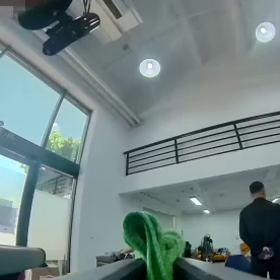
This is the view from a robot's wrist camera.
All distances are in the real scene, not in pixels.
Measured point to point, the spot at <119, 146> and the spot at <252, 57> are 15 ft apart.
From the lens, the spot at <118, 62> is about 14 ft away.
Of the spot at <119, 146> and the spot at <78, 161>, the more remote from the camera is the spot at <119, 146>.
